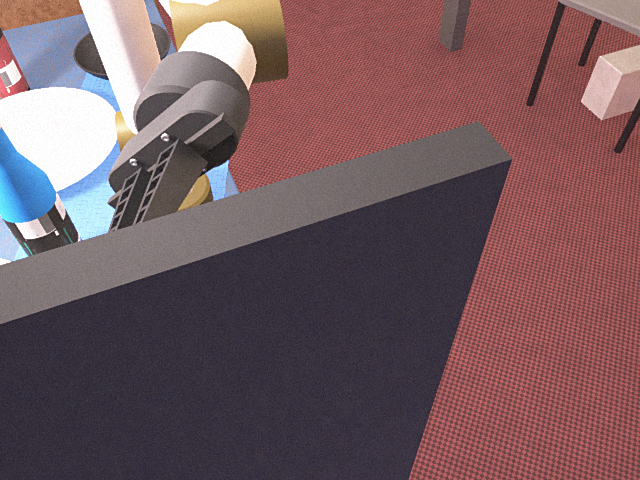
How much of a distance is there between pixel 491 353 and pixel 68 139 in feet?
4.076

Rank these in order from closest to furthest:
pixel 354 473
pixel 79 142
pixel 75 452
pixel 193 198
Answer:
pixel 75 452 < pixel 354 473 < pixel 193 198 < pixel 79 142

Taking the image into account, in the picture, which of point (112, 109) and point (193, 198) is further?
point (112, 109)

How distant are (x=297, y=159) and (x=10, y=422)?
1988 millimetres

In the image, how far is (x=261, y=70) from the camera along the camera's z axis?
1.420 feet

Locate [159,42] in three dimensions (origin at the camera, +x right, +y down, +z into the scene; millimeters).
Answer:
(-270, -333, 978)

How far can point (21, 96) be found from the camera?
0.887 metres

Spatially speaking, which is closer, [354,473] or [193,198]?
[354,473]

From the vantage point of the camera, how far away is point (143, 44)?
21.69 inches

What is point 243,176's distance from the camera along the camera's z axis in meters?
2.088

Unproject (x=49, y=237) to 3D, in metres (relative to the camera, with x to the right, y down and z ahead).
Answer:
(-0.293, -0.003, 0.629)

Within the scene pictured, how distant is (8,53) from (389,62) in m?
1.883

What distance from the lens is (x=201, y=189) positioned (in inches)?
29.04

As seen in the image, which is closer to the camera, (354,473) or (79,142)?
(354,473)

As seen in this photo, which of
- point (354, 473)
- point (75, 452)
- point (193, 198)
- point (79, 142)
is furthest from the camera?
point (79, 142)

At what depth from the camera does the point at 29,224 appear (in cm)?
60.5

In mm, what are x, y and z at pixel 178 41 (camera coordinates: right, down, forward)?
(-99, -139, 406)

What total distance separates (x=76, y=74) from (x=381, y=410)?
86.7 centimetres

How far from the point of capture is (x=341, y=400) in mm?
275

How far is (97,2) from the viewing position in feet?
1.644

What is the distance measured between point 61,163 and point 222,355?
714 millimetres

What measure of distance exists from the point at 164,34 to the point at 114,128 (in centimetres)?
22.8

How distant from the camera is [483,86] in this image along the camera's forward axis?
2392mm
